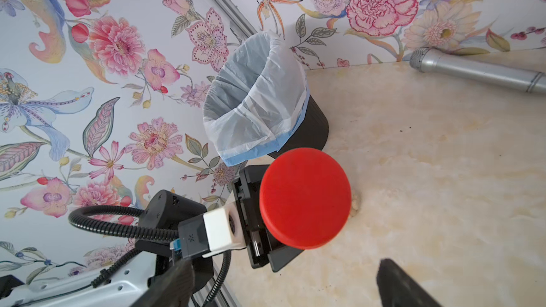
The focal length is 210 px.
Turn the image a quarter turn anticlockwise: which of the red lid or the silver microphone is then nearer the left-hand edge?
The silver microphone
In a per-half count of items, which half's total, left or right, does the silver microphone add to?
Right
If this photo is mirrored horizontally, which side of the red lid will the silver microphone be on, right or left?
Left
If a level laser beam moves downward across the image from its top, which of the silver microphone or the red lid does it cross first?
The silver microphone
